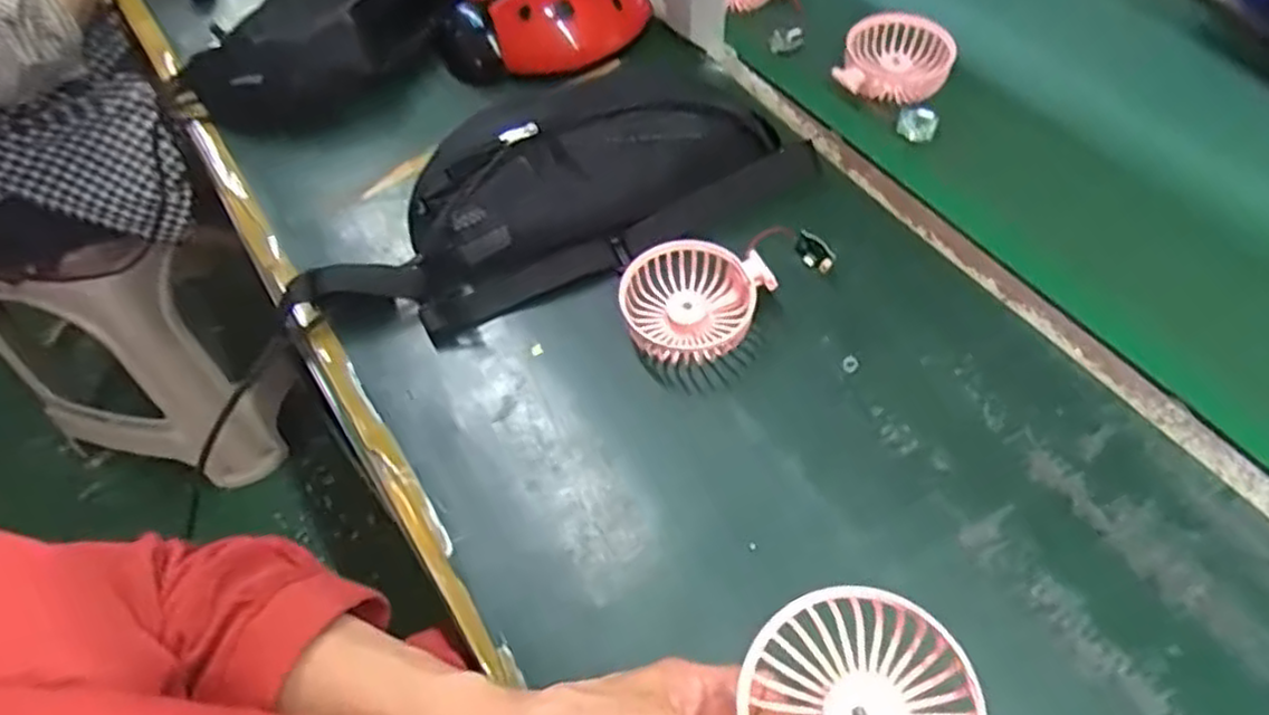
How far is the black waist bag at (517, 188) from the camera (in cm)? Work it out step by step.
Endpoints: (284, 321), (770, 122)
Real size ≈ 38.0 cm
Size in pixels = √((770 − 284)² + (321 − 122)²) = 525 px
Focal length ≈ 800 px
Distance from the camera = focal length × real size / size in pixels = 800 × 38.0 / 525 = 57.9 cm
